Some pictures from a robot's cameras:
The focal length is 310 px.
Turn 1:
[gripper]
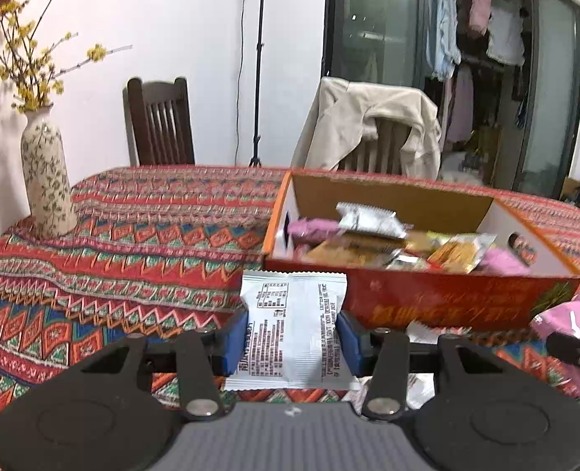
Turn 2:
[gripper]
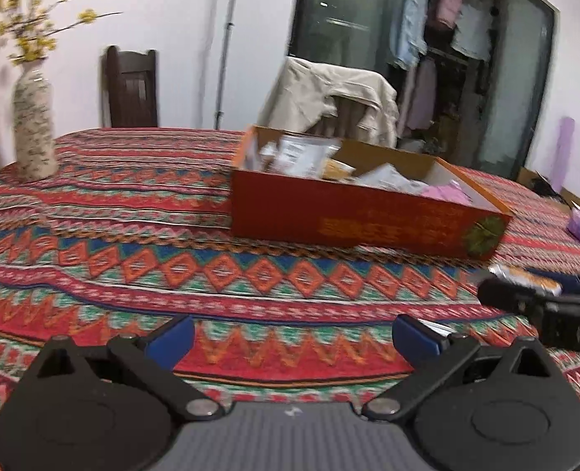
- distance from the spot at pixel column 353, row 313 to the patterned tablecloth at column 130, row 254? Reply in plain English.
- Around 200 millimetres.
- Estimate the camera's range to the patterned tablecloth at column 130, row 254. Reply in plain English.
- I'd estimate 255 millimetres.
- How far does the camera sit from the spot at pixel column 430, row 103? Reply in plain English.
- It's about 3147 millimetres away.
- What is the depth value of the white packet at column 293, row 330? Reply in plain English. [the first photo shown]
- Its depth is about 138 millimetres.
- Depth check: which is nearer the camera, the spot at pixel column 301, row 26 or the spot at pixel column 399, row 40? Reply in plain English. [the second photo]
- It looks like the spot at pixel column 301, row 26 is nearer.
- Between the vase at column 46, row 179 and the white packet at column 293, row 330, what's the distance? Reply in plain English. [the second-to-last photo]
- Looks like 412 millimetres.
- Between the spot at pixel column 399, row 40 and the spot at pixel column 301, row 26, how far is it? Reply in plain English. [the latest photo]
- Roughly 1034 millimetres.
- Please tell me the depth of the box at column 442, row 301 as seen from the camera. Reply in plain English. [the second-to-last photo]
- Depth: 230 millimetres.
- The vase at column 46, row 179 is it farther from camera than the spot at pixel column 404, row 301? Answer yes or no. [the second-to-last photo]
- Yes
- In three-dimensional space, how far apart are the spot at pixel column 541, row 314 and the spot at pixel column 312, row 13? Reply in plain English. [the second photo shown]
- 2207 millimetres or so.
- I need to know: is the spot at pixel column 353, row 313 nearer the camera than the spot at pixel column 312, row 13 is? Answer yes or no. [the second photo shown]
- Yes
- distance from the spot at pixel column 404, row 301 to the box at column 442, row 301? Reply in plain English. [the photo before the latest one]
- Roughly 35 millimetres.
